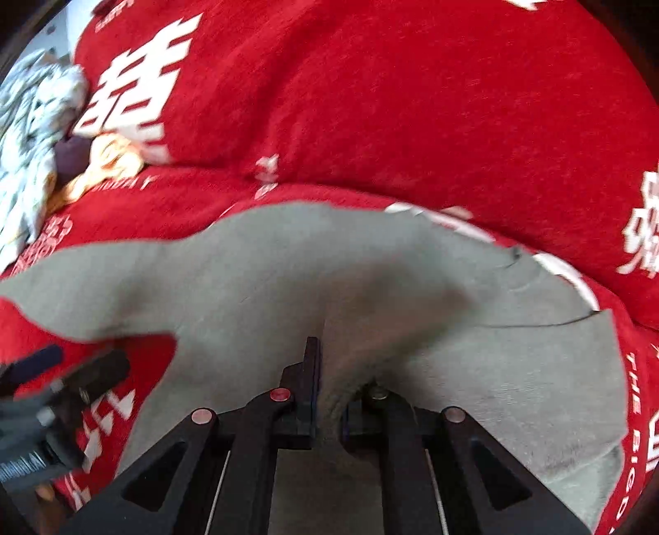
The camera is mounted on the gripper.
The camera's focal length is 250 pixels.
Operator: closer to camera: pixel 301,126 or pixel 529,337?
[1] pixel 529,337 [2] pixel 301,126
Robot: [1] pixel 529,337
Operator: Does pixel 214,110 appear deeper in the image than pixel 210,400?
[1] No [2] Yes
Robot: [2] Yes
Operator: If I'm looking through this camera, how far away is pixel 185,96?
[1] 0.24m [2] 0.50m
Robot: [1] 0.24m
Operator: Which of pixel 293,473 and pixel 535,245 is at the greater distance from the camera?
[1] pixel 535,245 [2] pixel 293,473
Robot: [1] pixel 535,245
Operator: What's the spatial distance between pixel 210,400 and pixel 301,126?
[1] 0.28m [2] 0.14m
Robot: [1] 0.28m
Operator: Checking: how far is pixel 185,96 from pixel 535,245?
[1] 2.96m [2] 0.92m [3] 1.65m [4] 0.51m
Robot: [4] 0.51m
